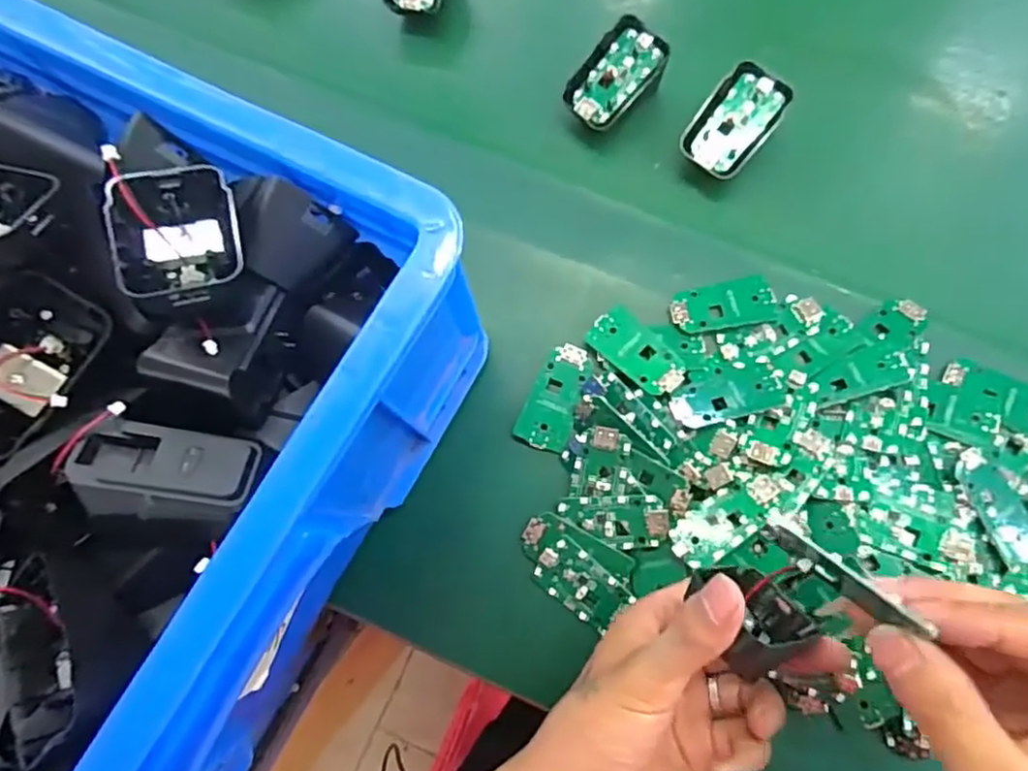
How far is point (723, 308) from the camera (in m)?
0.393
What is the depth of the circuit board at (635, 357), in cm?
38.5
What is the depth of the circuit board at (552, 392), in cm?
38.7
